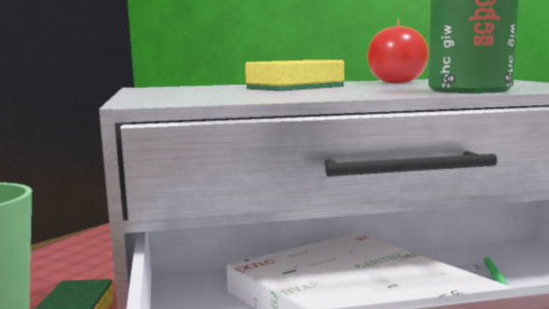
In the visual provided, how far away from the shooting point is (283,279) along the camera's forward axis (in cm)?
53.7

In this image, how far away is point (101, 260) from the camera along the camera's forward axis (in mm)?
1014

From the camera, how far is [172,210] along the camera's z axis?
19.89 inches

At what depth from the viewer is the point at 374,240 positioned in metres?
0.639

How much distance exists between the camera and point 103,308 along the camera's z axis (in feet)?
2.598

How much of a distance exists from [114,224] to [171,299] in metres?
0.105

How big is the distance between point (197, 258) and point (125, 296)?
0.431ft

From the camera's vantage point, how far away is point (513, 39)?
0.581 meters

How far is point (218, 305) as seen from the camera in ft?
1.810

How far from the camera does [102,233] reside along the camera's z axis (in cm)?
117.0

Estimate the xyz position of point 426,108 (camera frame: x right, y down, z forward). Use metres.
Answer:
(0.138, -0.041, 0.544)

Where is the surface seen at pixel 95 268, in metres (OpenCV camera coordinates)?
(-0.287, 0.184, 0.973)

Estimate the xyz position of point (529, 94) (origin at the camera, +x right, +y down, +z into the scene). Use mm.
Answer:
(239, -57, 561)

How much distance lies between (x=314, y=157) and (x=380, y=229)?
196 millimetres

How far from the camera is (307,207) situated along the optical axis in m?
0.526
